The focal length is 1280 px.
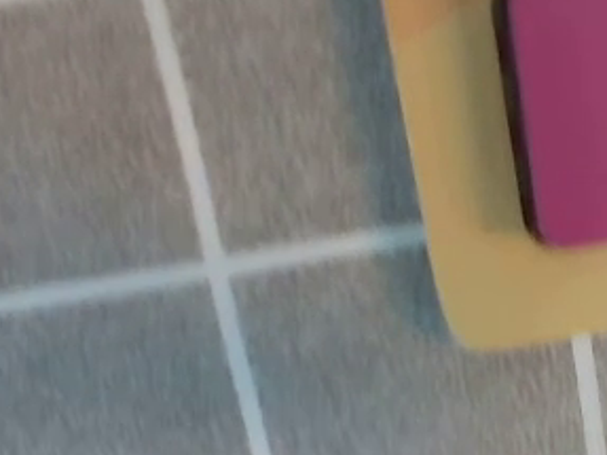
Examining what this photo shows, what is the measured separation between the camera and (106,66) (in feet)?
0.582

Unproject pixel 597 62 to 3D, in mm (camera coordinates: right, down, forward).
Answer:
(35, -20, 156)

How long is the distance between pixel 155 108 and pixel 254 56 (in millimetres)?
15

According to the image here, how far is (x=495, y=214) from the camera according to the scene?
168mm

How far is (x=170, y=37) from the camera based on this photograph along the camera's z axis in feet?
0.575

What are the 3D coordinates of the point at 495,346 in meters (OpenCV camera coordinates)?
(0.026, 0.016, 0.173)

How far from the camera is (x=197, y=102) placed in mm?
177

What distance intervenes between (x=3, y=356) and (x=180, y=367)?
0.084 ft

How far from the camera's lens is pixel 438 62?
0.165 metres

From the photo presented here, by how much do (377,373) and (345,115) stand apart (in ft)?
0.120

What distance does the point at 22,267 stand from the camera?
0.186 meters

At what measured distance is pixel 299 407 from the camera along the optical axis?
0.603 ft

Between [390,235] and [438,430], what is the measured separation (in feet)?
0.096

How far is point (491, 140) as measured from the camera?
166mm

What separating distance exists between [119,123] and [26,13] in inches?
0.71

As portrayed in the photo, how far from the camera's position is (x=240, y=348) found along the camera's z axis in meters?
0.183

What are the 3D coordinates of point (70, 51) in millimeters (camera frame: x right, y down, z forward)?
(-30, -23, 178)
